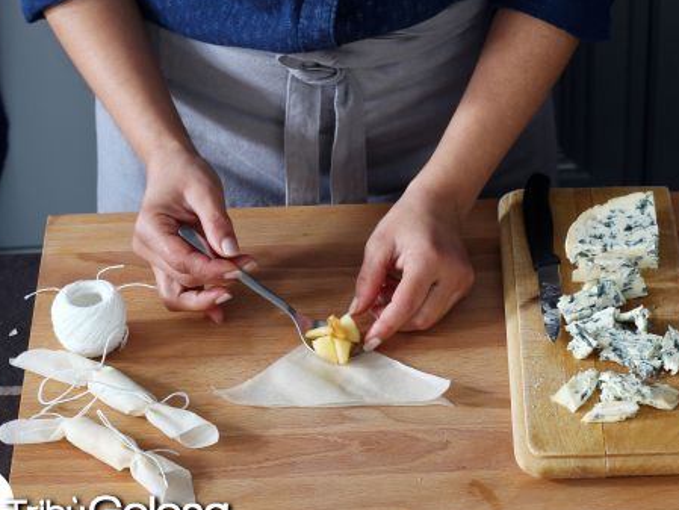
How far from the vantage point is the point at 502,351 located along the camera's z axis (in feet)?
3.94

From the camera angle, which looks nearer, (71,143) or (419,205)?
(419,205)

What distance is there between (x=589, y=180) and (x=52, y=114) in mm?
971

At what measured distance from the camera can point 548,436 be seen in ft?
3.50

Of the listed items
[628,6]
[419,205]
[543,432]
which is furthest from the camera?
[628,6]

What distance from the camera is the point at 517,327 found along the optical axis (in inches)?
47.0

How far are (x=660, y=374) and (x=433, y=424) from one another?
0.20 m

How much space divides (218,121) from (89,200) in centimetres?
100

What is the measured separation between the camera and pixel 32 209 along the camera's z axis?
8.08ft

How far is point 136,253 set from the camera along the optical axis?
51.6 inches

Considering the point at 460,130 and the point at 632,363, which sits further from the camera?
the point at 460,130

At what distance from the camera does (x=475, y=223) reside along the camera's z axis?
1359 mm

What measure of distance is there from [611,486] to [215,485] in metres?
0.32

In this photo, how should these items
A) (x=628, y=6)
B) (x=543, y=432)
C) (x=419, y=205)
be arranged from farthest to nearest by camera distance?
(x=628, y=6)
(x=419, y=205)
(x=543, y=432)

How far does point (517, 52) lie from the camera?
136cm

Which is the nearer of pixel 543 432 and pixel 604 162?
pixel 543 432

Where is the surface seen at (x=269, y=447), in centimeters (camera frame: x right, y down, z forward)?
(-6, 16, 111)

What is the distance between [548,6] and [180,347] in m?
0.51

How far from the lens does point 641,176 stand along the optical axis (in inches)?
94.6

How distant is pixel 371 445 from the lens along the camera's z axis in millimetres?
1105

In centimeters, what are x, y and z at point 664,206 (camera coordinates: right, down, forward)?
(33, -5, 133)

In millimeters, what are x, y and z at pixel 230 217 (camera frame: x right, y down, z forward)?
(-114, -39, 1382)

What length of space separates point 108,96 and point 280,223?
0.22 metres
